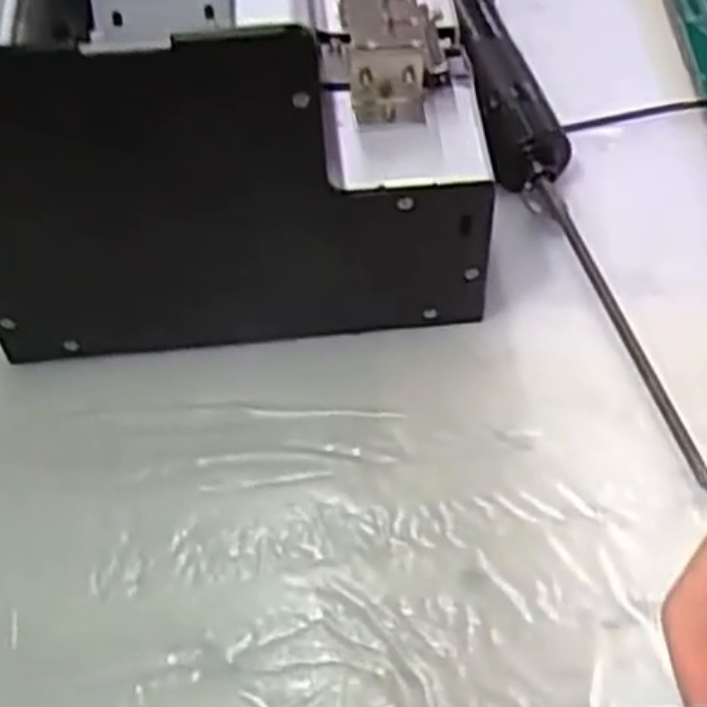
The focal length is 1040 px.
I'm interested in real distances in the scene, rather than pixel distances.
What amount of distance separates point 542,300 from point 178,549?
16.5cm

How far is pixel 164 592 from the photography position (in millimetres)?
341

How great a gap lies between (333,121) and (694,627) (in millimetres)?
206

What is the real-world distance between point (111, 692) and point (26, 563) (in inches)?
2.27

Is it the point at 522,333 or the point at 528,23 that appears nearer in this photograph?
the point at 522,333

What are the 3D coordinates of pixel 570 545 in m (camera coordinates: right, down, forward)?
(0.072, 0.064, 0.343)

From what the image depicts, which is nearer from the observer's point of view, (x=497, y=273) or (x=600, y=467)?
(x=600, y=467)

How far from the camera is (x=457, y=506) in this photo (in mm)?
354

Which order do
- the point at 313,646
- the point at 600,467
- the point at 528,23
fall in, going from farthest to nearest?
the point at 528,23 > the point at 600,467 > the point at 313,646

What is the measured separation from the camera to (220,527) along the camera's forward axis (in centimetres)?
35.5

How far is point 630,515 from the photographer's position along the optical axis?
1.145 ft

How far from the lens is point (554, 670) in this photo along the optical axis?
0.318 m

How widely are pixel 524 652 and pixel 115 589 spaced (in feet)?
0.439

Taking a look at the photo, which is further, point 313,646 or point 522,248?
point 522,248

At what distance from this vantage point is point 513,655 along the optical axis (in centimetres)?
32.2

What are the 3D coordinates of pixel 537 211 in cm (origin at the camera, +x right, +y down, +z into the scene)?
(7.3, -5.6, 41.0)

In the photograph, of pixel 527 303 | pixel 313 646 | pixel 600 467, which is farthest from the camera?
pixel 527 303

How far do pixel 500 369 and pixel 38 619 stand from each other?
0.182 meters

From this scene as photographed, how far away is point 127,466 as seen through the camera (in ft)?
1.225

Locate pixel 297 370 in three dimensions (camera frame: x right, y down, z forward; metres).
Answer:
(-0.021, 0.007, 0.392)

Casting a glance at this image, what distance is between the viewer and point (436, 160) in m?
0.347

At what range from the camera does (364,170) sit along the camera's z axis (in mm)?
349

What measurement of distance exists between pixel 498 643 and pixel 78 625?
13.5cm
